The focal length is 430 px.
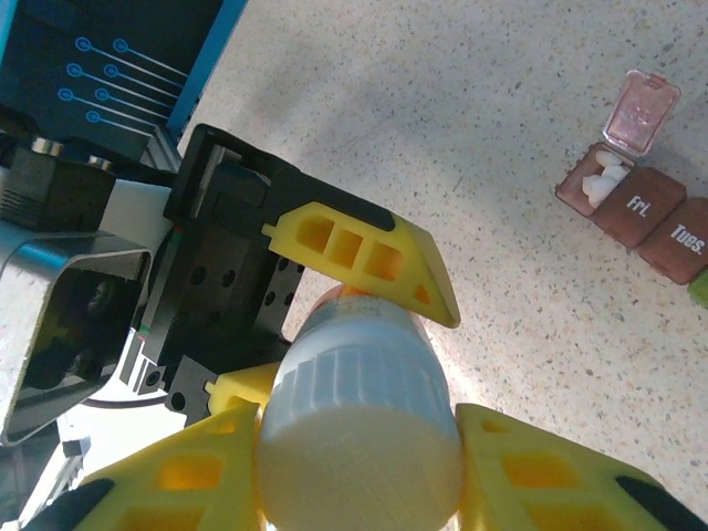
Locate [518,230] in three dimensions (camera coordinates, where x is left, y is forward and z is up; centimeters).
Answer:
(-10.9, 29.0, 2.6)

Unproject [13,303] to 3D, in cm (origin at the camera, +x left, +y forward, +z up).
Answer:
(6.4, 8.0, -0.6)

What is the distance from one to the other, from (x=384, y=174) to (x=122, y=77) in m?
0.456

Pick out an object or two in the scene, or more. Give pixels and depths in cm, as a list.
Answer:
- containers (636,211): 22.7 cm

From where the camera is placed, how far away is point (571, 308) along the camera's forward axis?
26.4 centimetres

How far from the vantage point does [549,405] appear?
267mm

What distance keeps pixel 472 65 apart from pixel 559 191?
13.2 cm

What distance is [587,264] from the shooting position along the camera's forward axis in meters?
0.261

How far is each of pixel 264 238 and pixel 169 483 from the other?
81 millimetres

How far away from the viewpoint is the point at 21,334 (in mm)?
81

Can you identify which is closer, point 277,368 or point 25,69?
point 277,368

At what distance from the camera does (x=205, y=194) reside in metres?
0.138

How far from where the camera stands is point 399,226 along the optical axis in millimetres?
129

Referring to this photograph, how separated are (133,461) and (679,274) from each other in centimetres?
24.6

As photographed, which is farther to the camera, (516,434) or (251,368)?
(251,368)

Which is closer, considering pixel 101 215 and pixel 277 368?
pixel 101 215

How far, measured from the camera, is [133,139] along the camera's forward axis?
2.181 ft

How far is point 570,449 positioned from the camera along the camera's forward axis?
0.069 meters
